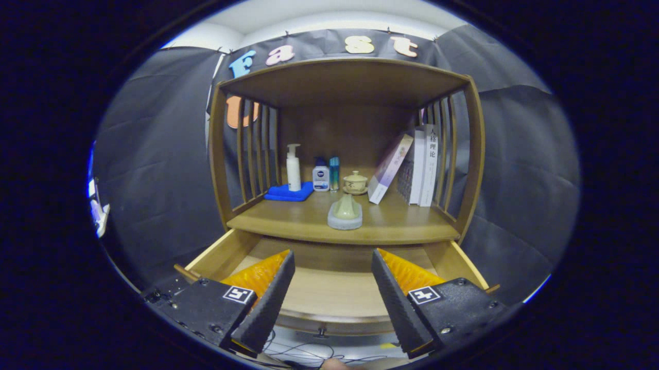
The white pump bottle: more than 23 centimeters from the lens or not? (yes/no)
Yes.
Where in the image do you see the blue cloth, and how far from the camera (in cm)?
289,192, 50 centimeters
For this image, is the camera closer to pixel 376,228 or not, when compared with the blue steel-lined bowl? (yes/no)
I can't answer that: there isn't a blue steel-lined bowl in the photo.
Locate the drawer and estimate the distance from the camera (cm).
334,293, 26 centimeters
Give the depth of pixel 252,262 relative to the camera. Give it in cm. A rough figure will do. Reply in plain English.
Pixel 252,262 appears at a camera distance of 34 centimeters.
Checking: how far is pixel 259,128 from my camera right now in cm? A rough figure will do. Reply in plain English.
In this image, the depth of pixel 259,128 is roughly 45 centimeters.
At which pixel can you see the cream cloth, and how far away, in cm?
I don't see any cream cloth in this image.
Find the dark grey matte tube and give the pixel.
This image doesn't seem to have a dark grey matte tube in it.
